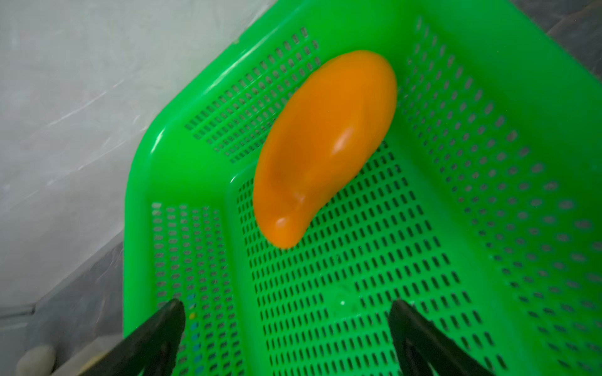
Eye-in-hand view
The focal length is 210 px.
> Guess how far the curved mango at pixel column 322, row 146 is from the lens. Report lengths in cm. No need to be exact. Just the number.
14
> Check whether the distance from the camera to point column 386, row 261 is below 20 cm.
Yes
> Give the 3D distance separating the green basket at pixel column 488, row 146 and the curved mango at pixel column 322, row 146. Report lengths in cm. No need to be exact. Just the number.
9
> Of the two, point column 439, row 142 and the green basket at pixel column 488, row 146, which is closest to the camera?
green basket at pixel column 488, row 146
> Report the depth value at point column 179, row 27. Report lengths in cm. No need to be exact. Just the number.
17
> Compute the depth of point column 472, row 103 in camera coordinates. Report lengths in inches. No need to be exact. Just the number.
4
